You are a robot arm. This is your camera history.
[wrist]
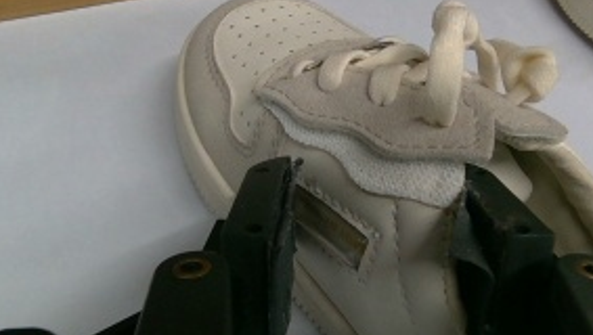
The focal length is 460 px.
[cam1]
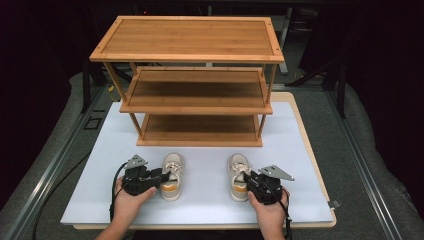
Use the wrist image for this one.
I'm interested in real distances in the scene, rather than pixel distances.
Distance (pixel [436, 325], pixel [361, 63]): 53 millimetres
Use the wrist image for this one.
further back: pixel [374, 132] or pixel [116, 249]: pixel [116, 249]
